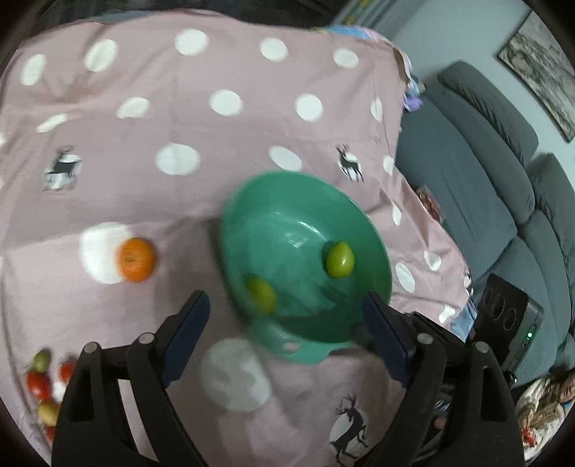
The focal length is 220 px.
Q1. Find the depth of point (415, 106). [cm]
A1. Somewhere near 62.8cm.

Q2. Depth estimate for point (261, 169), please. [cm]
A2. It's 36.4cm away.

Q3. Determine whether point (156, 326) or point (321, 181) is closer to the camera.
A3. Point (156, 326) is nearer.

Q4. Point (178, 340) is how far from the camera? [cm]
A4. It's roughly 7.3cm from the lens.

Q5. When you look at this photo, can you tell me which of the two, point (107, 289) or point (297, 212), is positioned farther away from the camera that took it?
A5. Point (297, 212) is the more distant one.

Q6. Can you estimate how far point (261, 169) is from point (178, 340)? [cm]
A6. The distance is about 32.9cm.

